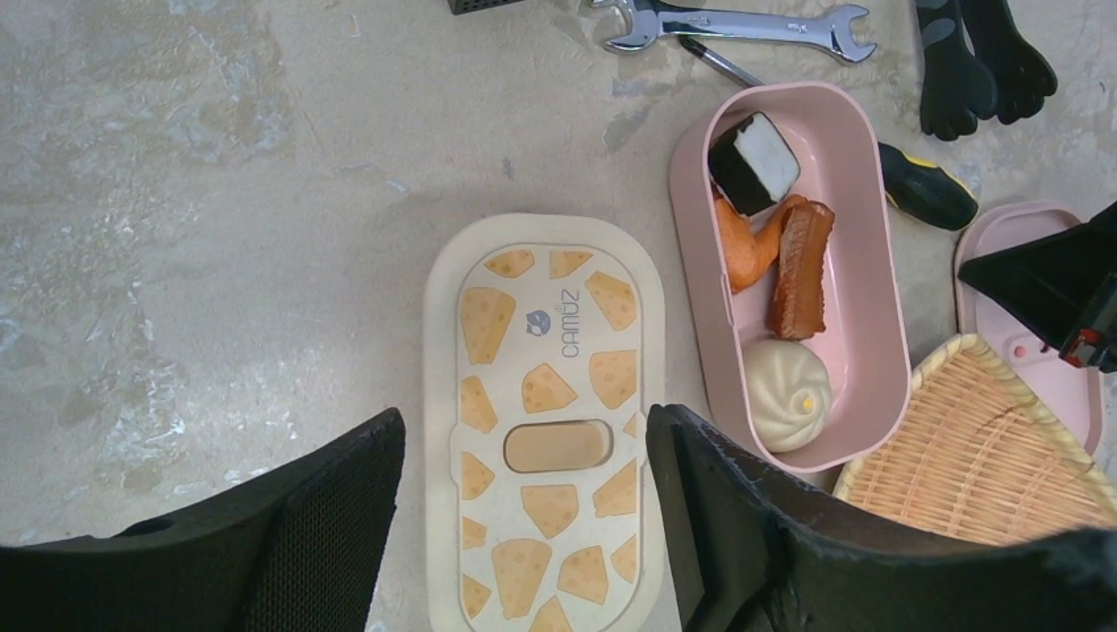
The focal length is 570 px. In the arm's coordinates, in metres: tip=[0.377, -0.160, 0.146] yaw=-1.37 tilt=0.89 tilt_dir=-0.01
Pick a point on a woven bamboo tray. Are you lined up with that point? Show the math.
Woven bamboo tray: pixel (983, 474)
Where the gripper would land if lowered straight down: (495, 386)
Offset right in the picture ~ 0.304 m
Offset up in the picture ~ -0.065 m
Picture right, in the arm's axes = (cos(yaw), sin(yaw)) = (cos(-1.37), sin(-1.37)) = (0.199, -0.980)
Picture up, in the arm's axes = (-sin(yaw), cos(yaw)) = (0.980, 0.199)
Move = offset right * picture right + offset up * picture up = 0.304 * (0.199, -0.980) + (-0.065) * (0.980, 0.199) = (-0.003, -0.311) m
Target = tip + move = (0.377, -0.160) + (-0.003, -0.311) = (0.374, -0.471) m
Distance to move = sqrt((-0.003)**2 + (-0.311)**2) = 0.311 m
Lined up (within 0.02 m)? 0.311 >= 0.02, so no
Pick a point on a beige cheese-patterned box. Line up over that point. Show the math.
Beige cheese-patterned box: pixel (544, 290)
Where the gripper would land if lowered straight down: (495, 386)
Offset right in the picture ~ 0.020 m
Offset up in the picture ~ 0.038 m
Picture right, in the arm's axes = (cos(yaw), sin(yaw)) = (cos(-1.37), sin(-1.37)) = (0.199, -0.980)
Picture up, in the arm's axes = (-sin(yaw), cos(yaw)) = (0.980, 0.199)
Move = offset right * picture right + offset up * picture up = 0.020 * (0.199, -0.980) + 0.038 * (0.980, 0.199) = (0.041, -0.012) m
Target = tip + move = (0.377, -0.160) + (0.041, -0.012) = (0.418, -0.172) m
Distance to move = sqrt(0.041**2 + (-0.012)**2) = 0.043 m
Lined up before the move (within 0.02 m)? 0.043 >= 0.02, so no
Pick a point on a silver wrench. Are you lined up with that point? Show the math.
Silver wrench: pixel (808, 29)
Where the gripper would land if lowered straight down: (495, 386)
Offset right in the picture ~ 0.181 m
Offset up in the picture ~ 0.191 m
Picture right, in the arm's axes = (cos(yaw), sin(yaw)) = (cos(-1.37), sin(-1.37)) = (0.199, -0.980)
Picture up, in the arm's axes = (-sin(yaw), cos(yaw)) = (0.980, 0.199)
Move = offset right * picture right + offset up * picture up = 0.181 * (0.199, -0.980) + 0.191 * (0.980, 0.199) = (0.223, -0.139) m
Target = tip + move = (0.377, -0.160) + (0.223, -0.139) = (0.600, -0.299) m
Distance to move = sqrt(0.223**2 + (-0.139)**2) = 0.263 m
Lined up (within 0.02 m)? 0.263 >= 0.02, so no
